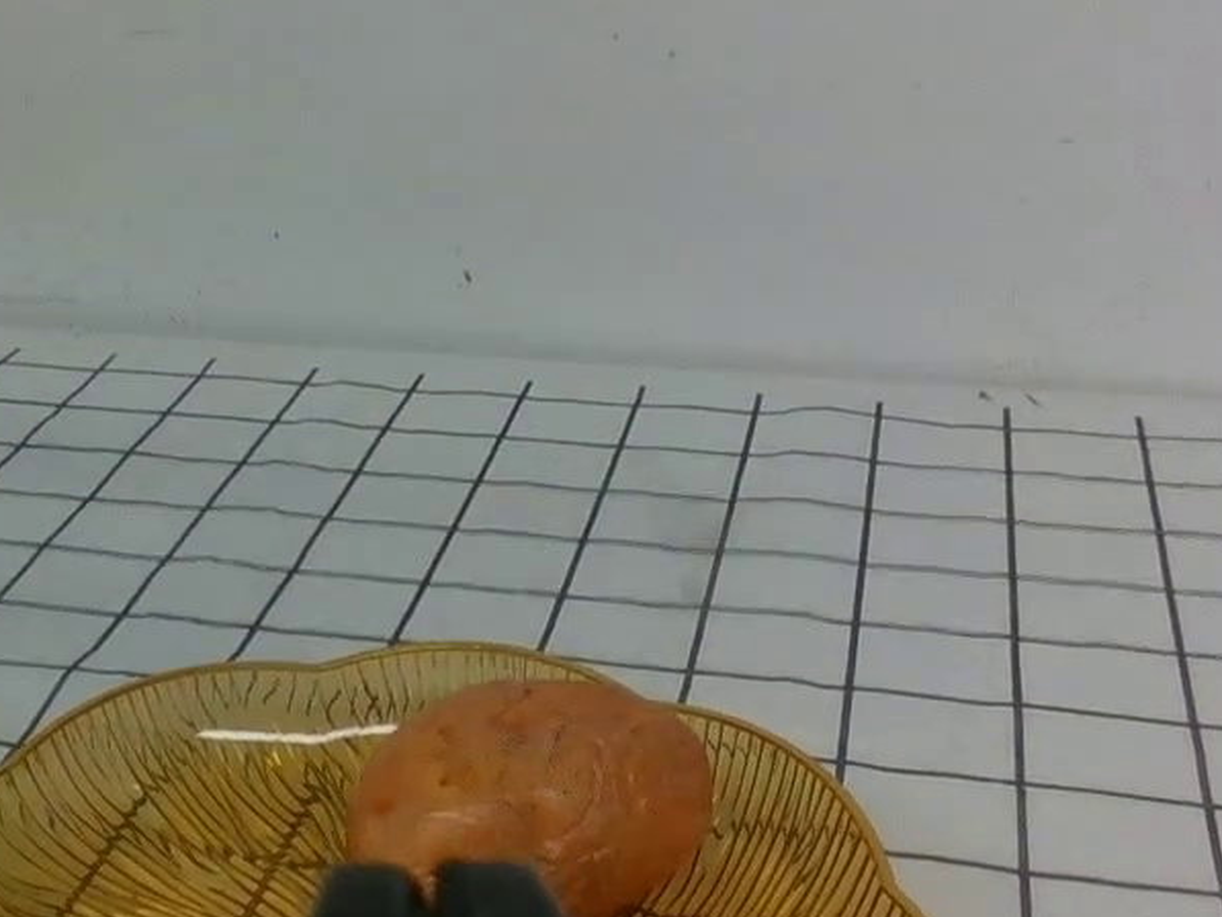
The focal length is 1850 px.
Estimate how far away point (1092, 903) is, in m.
0.472
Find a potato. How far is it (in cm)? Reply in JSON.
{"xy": [537, 770], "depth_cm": 43.6}
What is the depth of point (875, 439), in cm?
73.5
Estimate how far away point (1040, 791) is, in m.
0.516
